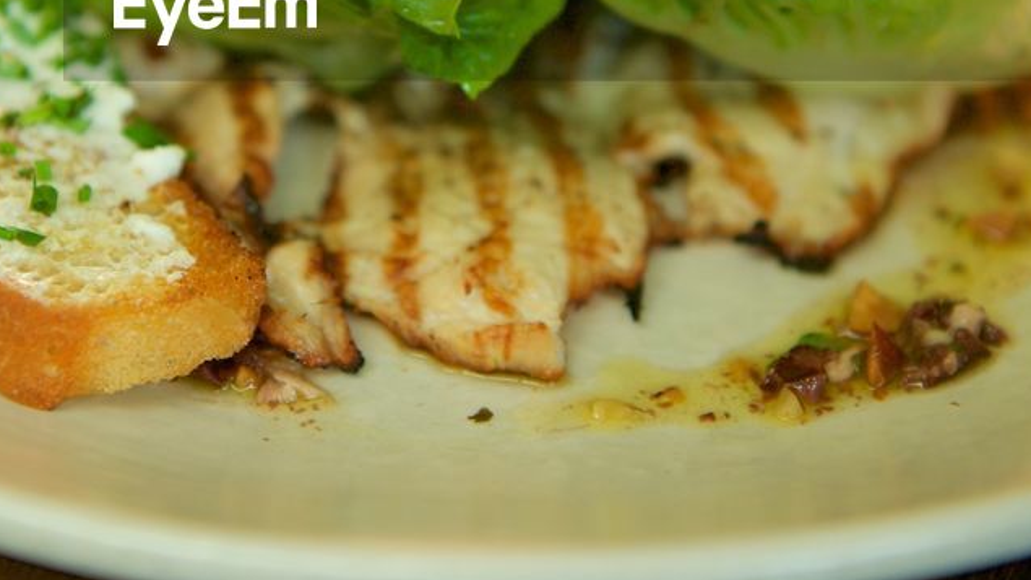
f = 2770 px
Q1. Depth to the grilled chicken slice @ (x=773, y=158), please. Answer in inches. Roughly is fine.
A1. Approx. 15 in

